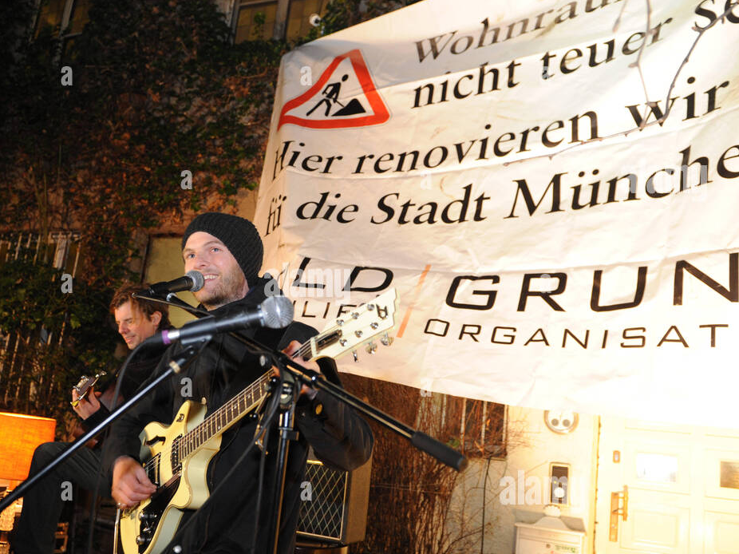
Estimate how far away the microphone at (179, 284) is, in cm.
202.2
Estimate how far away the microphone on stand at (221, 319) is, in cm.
158.1
